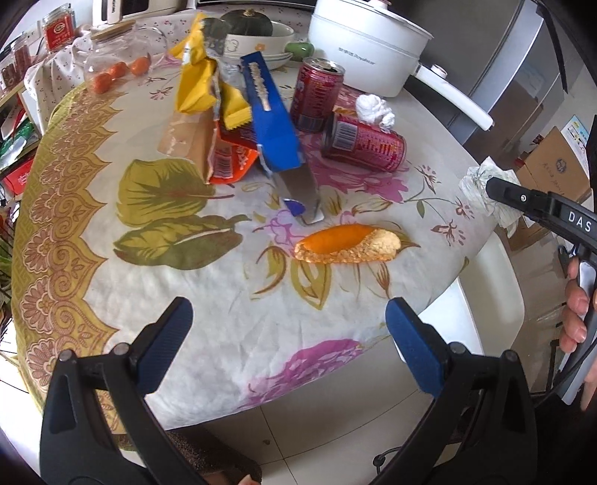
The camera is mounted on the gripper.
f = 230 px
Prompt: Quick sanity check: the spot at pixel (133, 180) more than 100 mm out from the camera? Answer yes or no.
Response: yes

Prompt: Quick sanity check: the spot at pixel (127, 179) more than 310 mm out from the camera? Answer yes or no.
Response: no

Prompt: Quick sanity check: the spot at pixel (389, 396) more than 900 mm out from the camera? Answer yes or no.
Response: no

